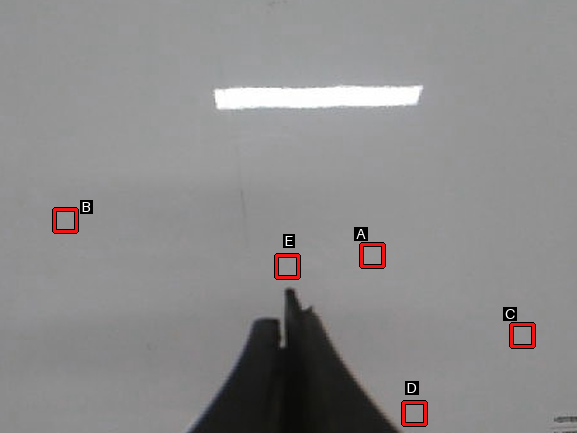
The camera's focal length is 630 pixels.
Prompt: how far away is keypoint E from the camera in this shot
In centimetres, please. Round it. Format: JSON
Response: {"answer_cm": 31}

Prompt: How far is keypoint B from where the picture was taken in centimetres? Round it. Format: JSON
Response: {"answer_cm": 31}

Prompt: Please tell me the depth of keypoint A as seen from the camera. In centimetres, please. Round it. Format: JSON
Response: {"answer_cm": 31}

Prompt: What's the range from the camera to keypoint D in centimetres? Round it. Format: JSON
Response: {"answer_cm": 32}

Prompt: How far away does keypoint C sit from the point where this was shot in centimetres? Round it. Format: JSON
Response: {"answer_cm": 32}

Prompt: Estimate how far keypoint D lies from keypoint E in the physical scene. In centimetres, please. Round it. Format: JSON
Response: {"answer_cm": 10}

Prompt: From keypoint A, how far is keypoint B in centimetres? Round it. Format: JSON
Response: {"answer_cm": 15}

